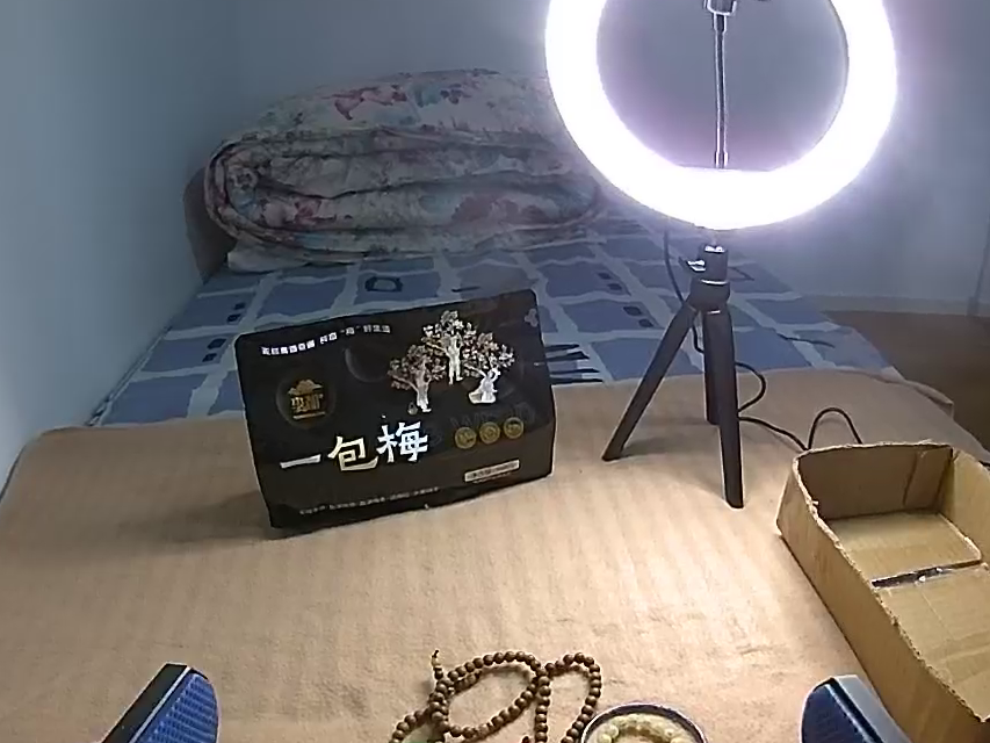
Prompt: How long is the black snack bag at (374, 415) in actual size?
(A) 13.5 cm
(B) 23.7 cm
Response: B

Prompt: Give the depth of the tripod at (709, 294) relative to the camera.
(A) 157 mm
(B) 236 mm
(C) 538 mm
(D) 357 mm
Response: C

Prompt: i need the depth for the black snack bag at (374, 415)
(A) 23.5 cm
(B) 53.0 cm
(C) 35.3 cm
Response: B

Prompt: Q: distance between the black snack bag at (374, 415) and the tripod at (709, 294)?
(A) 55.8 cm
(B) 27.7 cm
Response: B

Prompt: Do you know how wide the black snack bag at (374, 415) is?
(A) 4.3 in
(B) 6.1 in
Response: B

